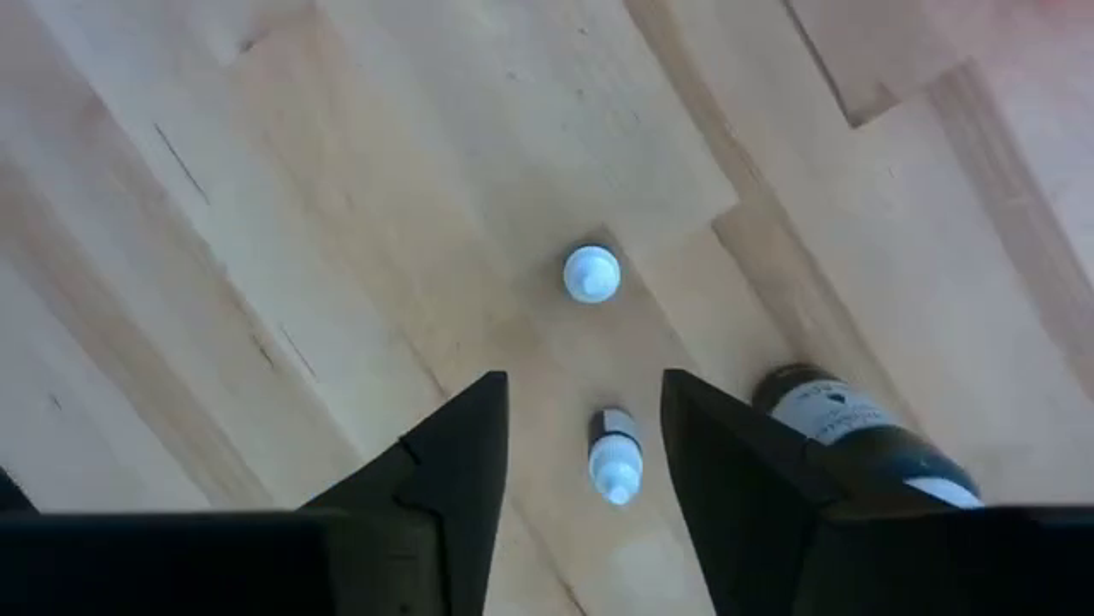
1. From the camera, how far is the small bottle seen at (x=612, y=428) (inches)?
7.9
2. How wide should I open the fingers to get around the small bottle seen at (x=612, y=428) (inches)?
0.7
